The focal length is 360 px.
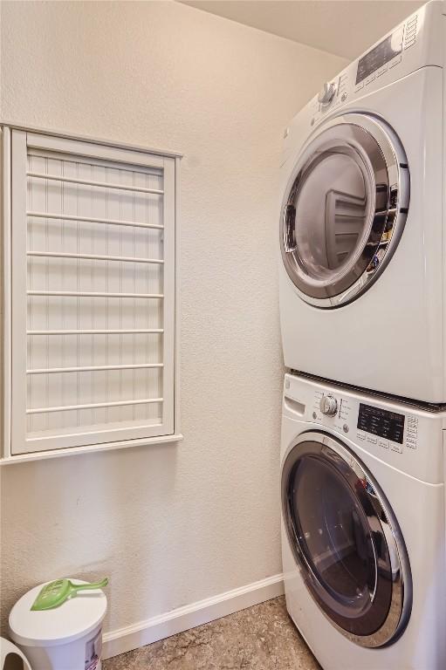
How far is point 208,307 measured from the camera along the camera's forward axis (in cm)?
148

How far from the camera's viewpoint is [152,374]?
140cm

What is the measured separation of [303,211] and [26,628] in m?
1.60

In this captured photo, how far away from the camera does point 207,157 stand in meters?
1.45

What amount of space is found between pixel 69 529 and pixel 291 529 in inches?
32.2

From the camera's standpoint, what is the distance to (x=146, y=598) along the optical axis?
4.59 ft

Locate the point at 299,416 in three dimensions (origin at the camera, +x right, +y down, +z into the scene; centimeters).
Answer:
(28, 30, 130)

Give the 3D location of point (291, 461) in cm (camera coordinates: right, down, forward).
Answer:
(26, 47, 132)

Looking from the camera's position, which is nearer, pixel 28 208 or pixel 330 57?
pixel 28 208

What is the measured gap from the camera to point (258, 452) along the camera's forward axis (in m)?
1.59

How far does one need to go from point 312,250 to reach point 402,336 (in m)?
0.48

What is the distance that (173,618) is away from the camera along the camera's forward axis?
1437mm

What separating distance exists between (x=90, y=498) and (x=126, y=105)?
1.46 m

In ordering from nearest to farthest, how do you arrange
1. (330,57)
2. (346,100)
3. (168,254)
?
1. (346,100)
2. (168,254)
3. (330,57)

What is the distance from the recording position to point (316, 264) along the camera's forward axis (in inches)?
49.4

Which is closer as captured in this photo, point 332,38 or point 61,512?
point 61,512

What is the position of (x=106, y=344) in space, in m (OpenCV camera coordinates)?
(-0.44, 0.03, 1.32)

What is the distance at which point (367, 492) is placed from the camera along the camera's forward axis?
1.00m

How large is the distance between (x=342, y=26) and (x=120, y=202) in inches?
48.3

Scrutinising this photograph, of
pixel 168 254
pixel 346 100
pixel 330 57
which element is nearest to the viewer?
pixel 346 100

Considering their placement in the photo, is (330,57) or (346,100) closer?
(346,100)

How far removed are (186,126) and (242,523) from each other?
1.68 m

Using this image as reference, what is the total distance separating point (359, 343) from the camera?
1058 mm
